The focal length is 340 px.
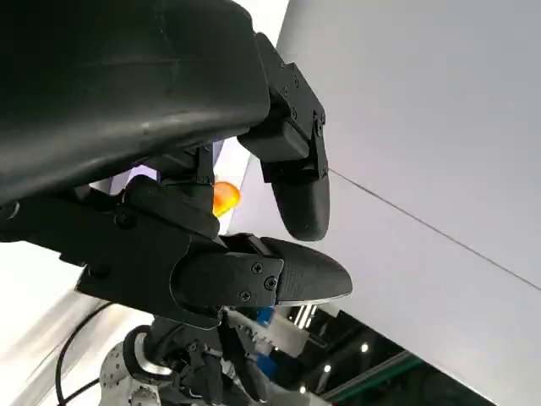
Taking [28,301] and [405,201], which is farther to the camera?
[405,201]

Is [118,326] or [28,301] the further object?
[118,326]

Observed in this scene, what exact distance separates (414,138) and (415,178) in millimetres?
75

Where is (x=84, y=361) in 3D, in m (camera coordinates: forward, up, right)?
(0.433, -0.208, -0.250)

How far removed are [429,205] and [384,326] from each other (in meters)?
0.342

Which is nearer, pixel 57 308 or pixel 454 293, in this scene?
pixel 57 308

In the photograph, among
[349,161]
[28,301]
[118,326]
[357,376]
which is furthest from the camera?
[357,376]

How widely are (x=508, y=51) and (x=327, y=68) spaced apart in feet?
0.853

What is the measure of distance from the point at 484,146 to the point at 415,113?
0.394 feet

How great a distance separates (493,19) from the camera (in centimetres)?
45.5

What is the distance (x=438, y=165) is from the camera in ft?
1.854

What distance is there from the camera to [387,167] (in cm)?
60.0

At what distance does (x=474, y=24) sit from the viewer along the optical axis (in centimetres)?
46.4

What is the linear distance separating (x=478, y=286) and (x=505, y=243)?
0.110m

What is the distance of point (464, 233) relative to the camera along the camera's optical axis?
0.605m

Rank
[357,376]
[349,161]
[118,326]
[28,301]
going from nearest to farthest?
[28,301]
[118,326]
[349,161]
[357,376]

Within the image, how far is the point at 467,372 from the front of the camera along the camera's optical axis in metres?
0.760

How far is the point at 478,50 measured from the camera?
0.476 meters

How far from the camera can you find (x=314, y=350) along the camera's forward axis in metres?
4.161

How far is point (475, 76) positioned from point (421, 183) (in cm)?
18.7

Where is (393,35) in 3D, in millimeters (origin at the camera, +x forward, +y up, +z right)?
(506, 259, 181)

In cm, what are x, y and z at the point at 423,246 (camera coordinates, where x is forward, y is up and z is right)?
(64.9, -8.3, 28.9)

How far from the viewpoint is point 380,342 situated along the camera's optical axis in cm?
329.9
